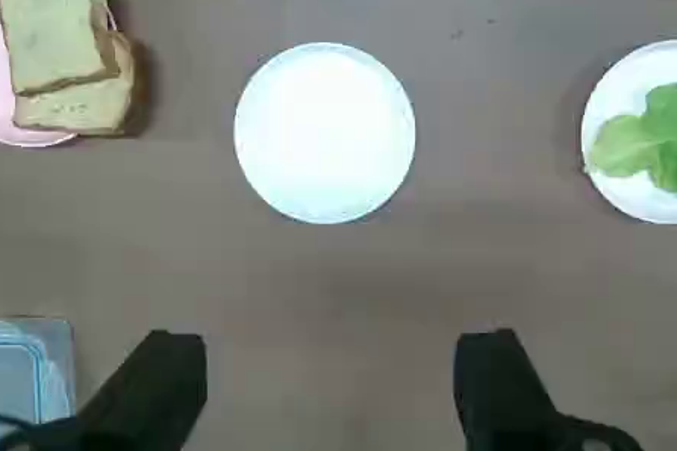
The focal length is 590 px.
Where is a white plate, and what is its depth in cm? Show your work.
Pixel: (671, 61)
Endpoints: (674, 41), (674, 223)
Apparent span = 223 - 41 = 182 px
Physical span ≈ 18.3 cm
Depth = focal length * physical span / apparent span = 590 * 18.3 / 182 = 59.3 cm
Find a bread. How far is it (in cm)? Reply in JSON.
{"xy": [52, 3], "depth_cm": 55.8}
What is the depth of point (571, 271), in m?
0.62
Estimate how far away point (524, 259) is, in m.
0.62
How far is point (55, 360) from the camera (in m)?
0.63
